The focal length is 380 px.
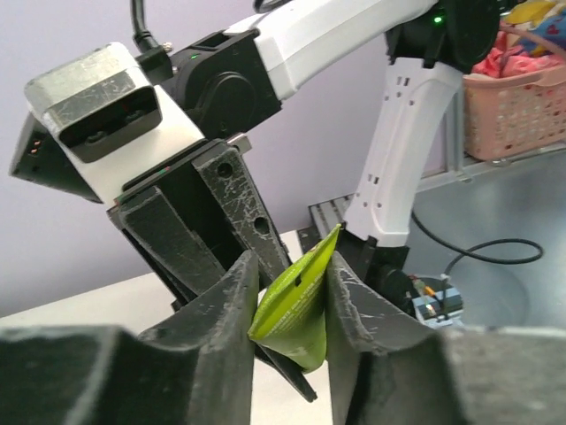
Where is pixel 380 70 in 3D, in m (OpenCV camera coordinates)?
(0.172, -0.249, 0.660)

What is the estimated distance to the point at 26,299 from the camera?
2.613 ft

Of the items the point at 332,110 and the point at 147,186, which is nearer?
the point at 147,186

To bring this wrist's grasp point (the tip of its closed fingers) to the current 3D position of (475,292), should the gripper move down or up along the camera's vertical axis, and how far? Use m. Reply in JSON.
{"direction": "down", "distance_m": 0.091}

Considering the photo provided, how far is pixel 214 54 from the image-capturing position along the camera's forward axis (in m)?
0.24

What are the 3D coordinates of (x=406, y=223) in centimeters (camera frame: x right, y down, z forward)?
(13.7, 1.2, 41.6)

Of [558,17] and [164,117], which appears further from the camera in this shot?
[558,17]

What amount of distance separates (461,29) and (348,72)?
338 mm

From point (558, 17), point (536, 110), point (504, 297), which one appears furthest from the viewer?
point (536, 110)

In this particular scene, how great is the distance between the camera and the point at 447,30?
328mm

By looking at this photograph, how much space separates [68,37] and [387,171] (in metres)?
0.52

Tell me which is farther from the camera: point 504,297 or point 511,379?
point 504,297

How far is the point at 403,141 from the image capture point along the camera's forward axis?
1.246ft

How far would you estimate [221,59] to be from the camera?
0.24m

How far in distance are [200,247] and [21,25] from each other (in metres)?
0.58

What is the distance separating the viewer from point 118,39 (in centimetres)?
58.6

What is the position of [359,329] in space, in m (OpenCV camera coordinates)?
(0.015, 0.023, 0.074)

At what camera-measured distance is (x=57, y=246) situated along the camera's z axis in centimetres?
74.6

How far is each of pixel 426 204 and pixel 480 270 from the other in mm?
184

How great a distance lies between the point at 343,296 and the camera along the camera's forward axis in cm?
9.7

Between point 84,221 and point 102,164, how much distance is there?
62.3 cm

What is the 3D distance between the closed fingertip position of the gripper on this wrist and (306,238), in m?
0.57

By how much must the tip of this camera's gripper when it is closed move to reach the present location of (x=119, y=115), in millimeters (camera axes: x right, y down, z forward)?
(-71, -59, 10)

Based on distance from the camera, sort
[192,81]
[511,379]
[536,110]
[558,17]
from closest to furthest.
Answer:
[511,379] → [192,81] → [558,17] → [536,110]

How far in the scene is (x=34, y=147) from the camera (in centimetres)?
21.4

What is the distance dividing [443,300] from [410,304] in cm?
4.5

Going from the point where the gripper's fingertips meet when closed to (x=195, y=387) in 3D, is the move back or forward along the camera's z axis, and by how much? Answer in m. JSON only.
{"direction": "back", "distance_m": 0.099}
